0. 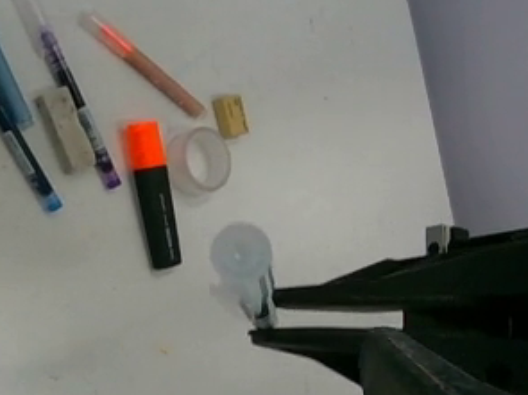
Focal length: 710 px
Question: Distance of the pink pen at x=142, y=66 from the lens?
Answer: Relative to the camera, the pink pen at x=142, y=66 sits at a depth of 0.515 m.

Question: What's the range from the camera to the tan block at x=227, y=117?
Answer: From where the picture was taken, the tan block at x=227, y=117 is about 0.568 m away.

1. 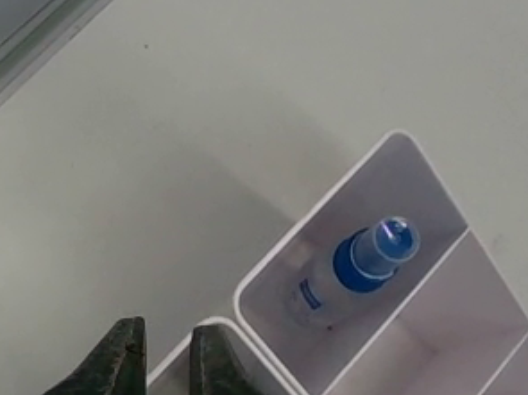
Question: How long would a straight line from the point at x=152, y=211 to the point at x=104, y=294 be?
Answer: As the crow flies, the point at x=152, y=211 to the point at x=104, y=294 is 0.052 m.

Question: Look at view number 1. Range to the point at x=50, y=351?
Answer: From where the picture was taken, the point at x=50, y=351 is about 0.347 m away.

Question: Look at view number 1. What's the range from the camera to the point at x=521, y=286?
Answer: The camera is separated from the point at x=521, y=286 by 0.402 m.

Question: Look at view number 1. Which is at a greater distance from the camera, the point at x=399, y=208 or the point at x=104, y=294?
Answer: Depth comparison of the point at x=399, y=208 and the point at x=104, y=294: the farther is the point at x=104, y=294.

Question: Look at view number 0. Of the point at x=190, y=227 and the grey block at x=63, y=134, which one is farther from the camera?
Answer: Checking the grey block at x=63, y=134 against the point at x=190, y=227, the farther from the camera turns out to be the point at x=190, y=227.

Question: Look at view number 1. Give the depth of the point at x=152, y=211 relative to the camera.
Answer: The point at x=152, y=211 sits 0.379 m from the camera.

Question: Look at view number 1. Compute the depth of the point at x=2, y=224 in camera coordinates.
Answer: From where the picture was taken, the point at x=2, y=224 is about 0.363 m away.

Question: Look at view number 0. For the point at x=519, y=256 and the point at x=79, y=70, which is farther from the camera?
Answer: Of the point at x=519, y=256 and the point at x=79, y=70, the one with the larger depth is the point at x=79, y=70.

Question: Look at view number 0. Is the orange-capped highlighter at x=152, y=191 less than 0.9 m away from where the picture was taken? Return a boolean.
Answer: True

